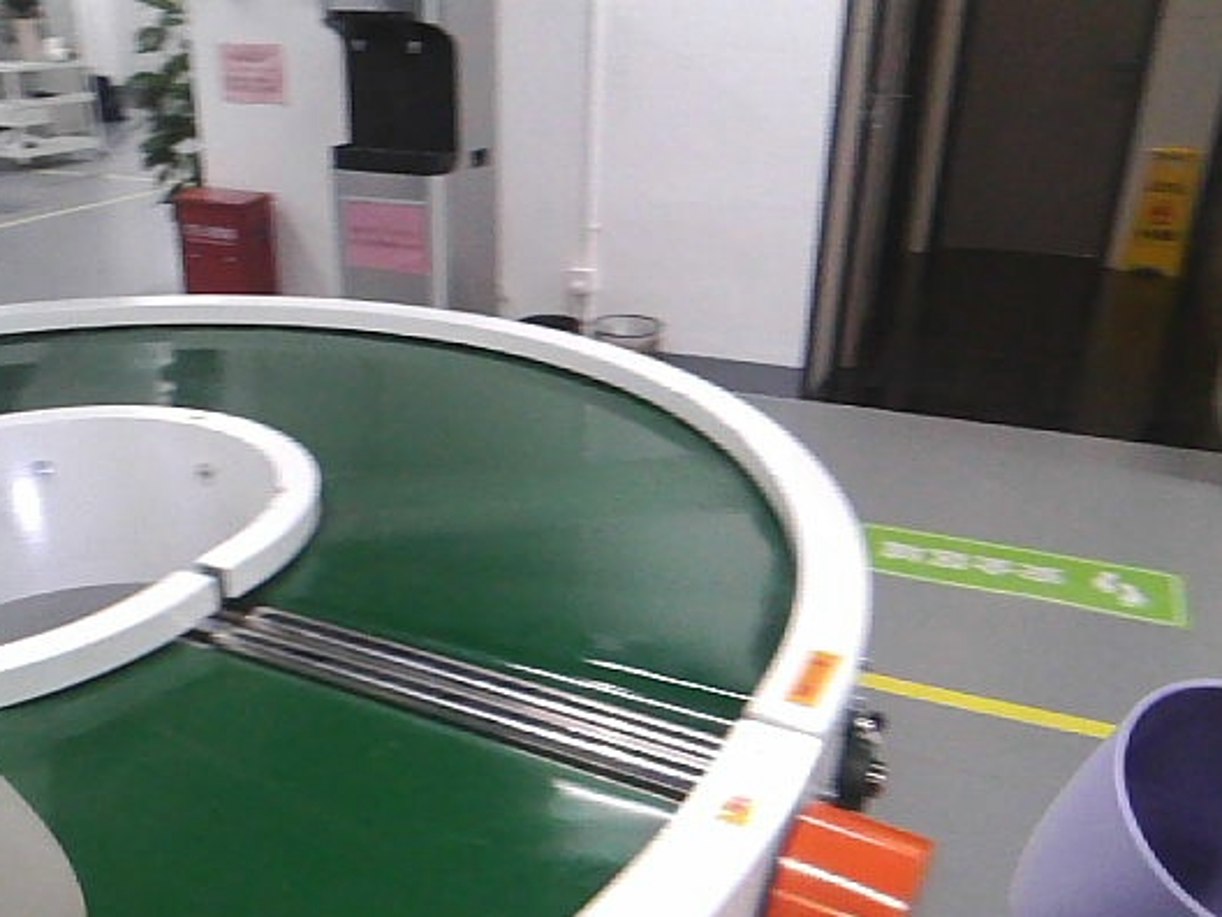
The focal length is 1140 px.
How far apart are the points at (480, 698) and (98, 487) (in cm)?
76.1
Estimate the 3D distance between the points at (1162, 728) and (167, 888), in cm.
61.2
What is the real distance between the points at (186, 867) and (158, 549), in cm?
81.4
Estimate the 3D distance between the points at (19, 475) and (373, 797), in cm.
82.9
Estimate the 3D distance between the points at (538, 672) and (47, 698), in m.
0.394
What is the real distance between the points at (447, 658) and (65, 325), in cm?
122.1
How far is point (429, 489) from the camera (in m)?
1.315
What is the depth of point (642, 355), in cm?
162.8
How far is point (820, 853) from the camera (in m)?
0.728
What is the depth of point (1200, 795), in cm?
36.7
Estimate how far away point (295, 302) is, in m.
1.874
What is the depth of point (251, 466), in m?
1.381
